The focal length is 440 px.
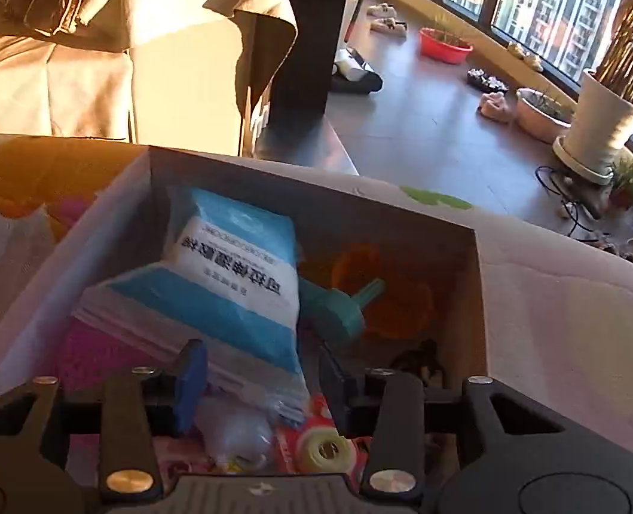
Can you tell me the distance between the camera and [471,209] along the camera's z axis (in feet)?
1.185

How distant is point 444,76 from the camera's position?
2.220m

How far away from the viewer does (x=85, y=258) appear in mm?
183

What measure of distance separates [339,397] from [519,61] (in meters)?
2.696

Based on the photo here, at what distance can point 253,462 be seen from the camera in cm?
15.5

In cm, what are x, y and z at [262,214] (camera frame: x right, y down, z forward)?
(-2.7, -2.2, 22.4)

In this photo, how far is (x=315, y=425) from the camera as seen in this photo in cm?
17.0

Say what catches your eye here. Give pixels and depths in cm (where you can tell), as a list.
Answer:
- blue-and-white plastic packet [232, 283]: 17.9 cm
- clear bag [232, 433]
- box [483, 259]

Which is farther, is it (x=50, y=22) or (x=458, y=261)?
(x=50, y=22)

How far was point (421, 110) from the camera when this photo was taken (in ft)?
6.004

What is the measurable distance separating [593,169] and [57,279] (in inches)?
77.10

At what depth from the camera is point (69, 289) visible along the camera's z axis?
0.174 meters

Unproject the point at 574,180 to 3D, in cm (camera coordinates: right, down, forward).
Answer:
(110.9, -31.2, 165.5)

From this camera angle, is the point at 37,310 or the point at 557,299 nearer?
the point at 37,310

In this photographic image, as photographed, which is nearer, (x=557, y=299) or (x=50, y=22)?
(x=557, y=299)

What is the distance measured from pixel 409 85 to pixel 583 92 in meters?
0.845

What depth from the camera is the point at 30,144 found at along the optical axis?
0.334 m

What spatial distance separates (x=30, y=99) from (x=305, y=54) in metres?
0.906
